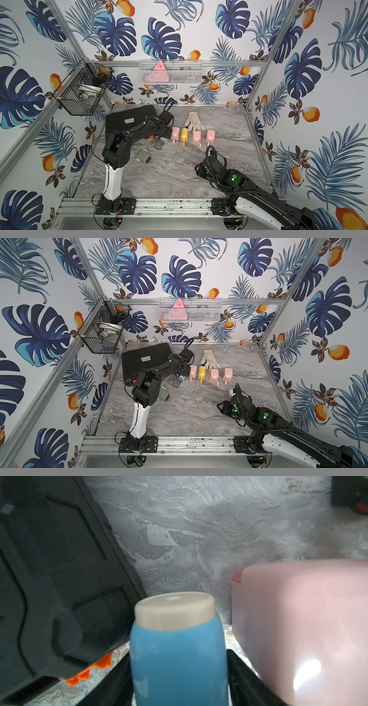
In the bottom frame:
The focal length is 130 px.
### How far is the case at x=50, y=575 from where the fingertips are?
approx 9.1cm

